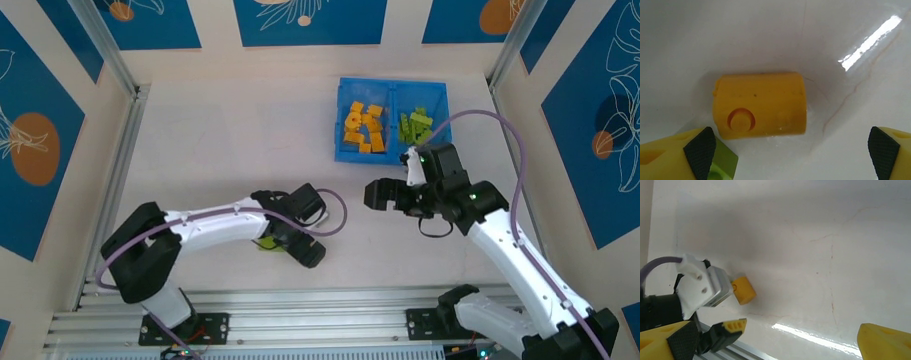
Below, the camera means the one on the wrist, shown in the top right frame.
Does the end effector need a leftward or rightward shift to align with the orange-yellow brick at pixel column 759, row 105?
Left.
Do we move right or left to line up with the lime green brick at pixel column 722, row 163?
Left.
